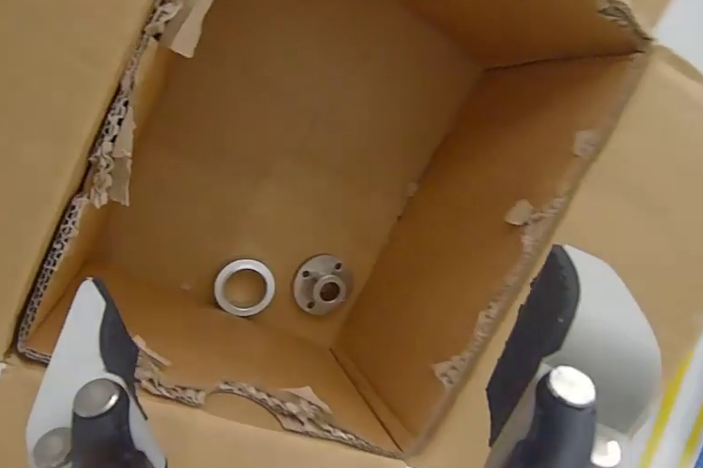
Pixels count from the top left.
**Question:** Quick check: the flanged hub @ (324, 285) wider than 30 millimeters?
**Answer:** yes

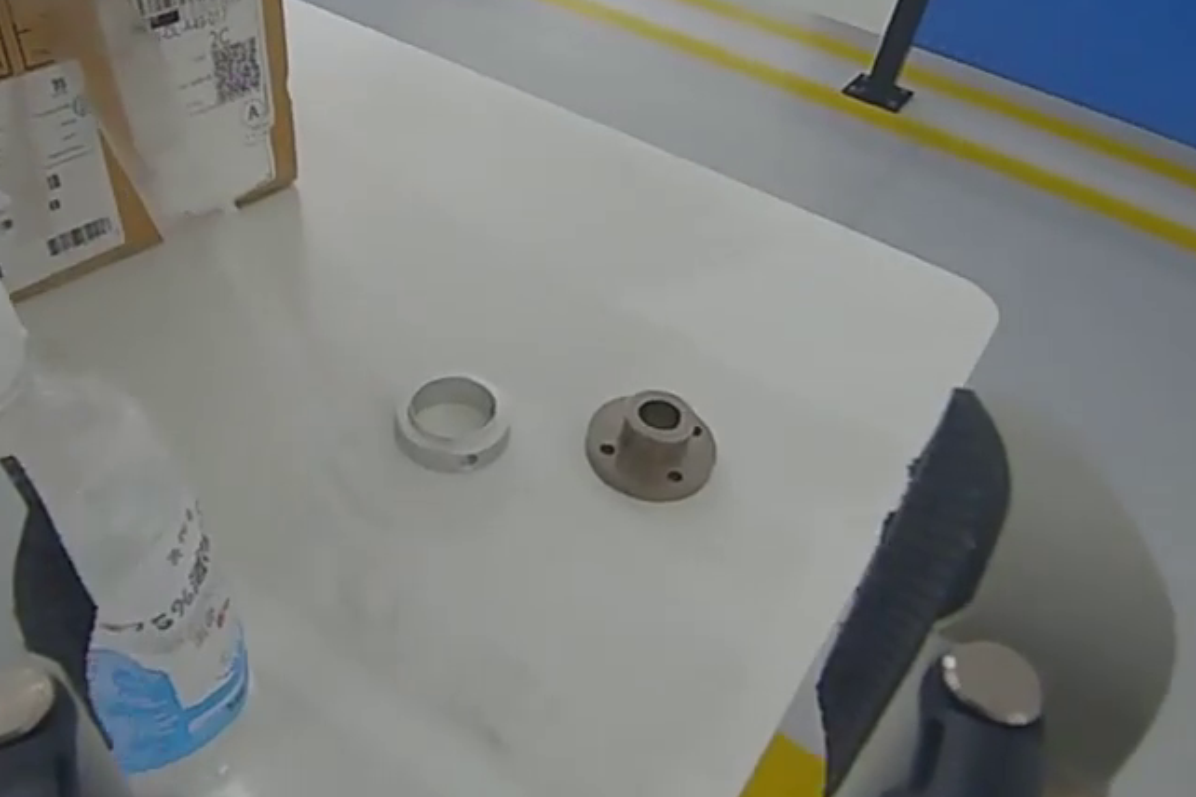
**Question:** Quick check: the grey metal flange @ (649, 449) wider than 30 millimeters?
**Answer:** yes

